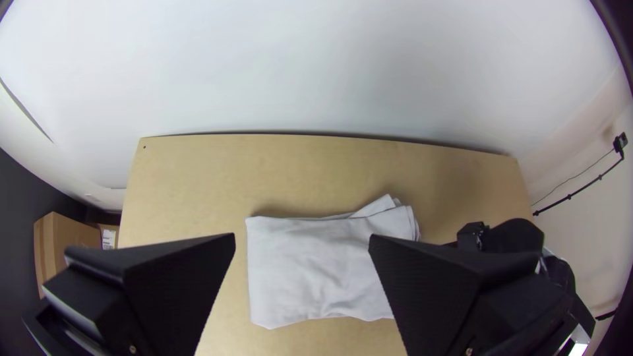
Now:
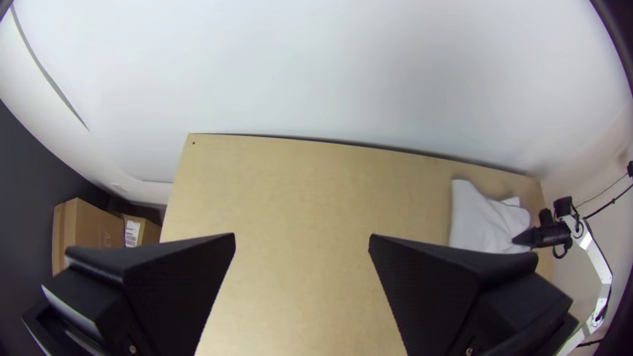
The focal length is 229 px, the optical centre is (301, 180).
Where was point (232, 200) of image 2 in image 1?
[182, 202]
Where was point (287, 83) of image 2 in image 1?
[224, 75]
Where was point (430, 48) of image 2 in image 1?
[378, 19]
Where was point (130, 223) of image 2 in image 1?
[106, 232]
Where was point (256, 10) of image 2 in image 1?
[180, 3]
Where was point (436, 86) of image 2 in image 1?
[392, 62]
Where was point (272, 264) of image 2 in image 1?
hidden
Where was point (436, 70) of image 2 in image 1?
[388, 44]
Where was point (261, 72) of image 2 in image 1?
[196, 66]
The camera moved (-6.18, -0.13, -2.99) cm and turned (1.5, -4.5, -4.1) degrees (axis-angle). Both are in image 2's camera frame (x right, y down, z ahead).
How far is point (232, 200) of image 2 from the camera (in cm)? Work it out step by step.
In image 1: (182, 202)
Lens distortion: too large to triangulate
Depth by eye ≈ 43.5 cm
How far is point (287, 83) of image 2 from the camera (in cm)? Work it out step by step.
In image 1: (224, 75)
Lens distortion: too large to triangulate
Depth by eye ≈ 36.8 cm
